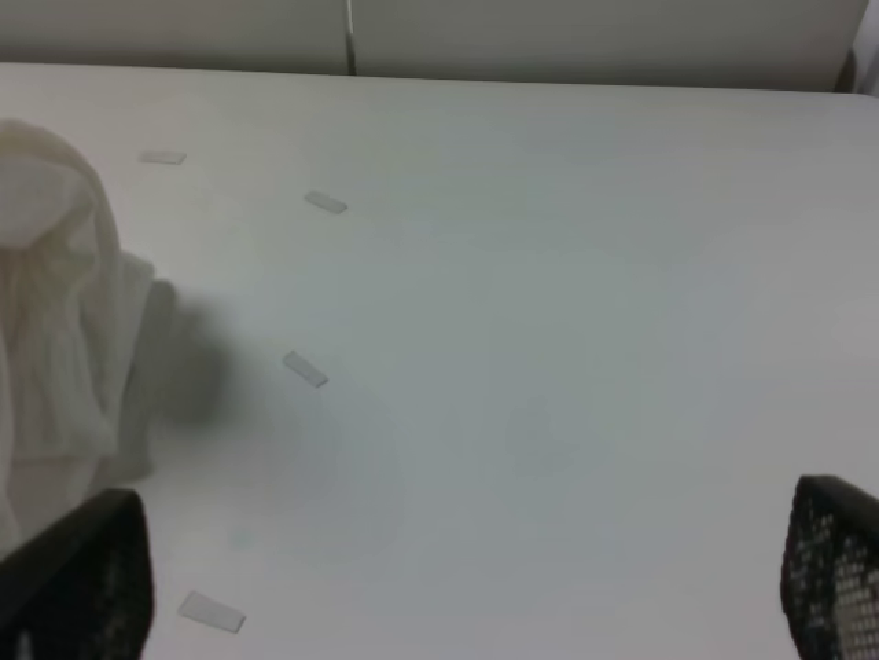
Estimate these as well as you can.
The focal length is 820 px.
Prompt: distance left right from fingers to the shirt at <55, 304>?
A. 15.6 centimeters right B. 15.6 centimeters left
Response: B

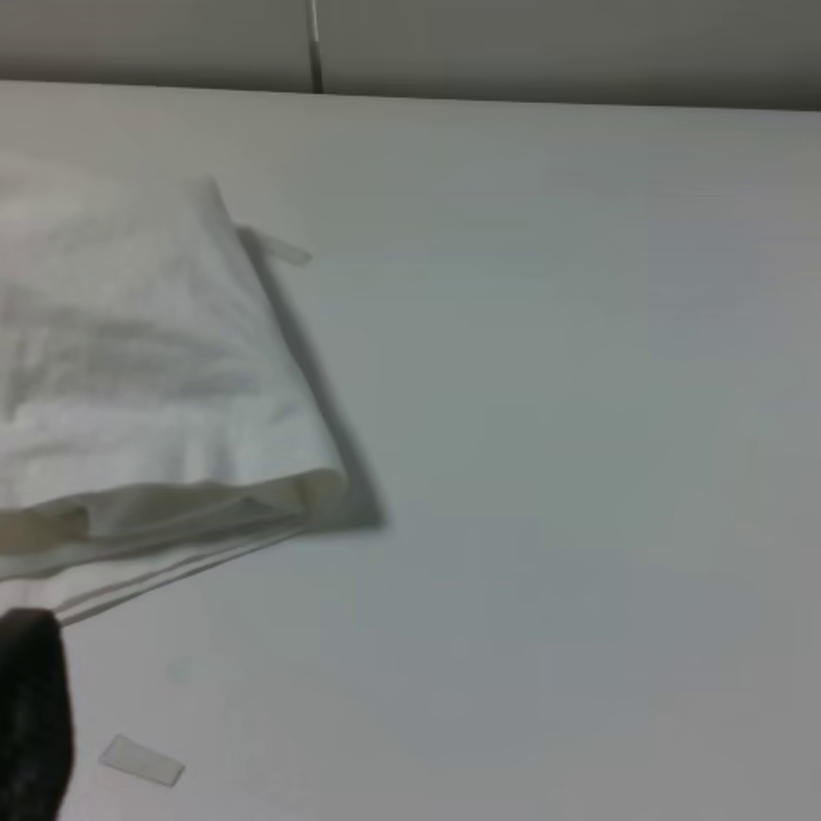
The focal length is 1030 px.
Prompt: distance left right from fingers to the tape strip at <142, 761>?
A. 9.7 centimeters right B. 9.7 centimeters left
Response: B

